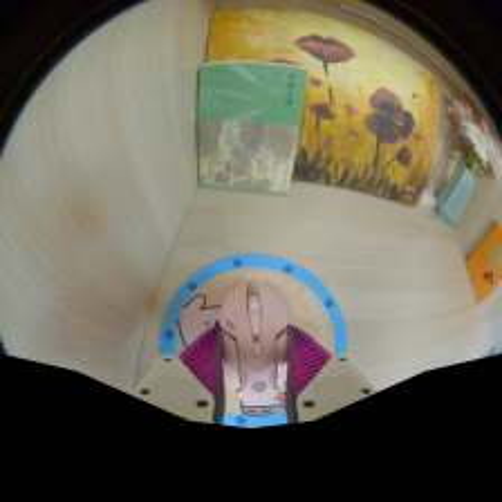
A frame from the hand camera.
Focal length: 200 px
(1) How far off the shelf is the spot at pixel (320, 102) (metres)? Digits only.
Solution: 0.166
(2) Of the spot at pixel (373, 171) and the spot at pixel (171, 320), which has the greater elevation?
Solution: spot at pixel (373, 171)
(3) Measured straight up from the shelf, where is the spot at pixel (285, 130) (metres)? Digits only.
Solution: 0.116
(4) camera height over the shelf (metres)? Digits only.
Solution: 0.220
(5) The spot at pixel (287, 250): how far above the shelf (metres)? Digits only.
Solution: 0.000
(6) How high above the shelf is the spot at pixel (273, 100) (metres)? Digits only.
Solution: 0.164
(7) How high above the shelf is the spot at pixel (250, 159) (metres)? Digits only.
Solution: 0.061
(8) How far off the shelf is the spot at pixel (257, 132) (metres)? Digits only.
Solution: 0.109
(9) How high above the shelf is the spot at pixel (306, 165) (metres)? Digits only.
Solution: 0.040
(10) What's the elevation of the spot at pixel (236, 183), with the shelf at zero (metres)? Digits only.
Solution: 0.016
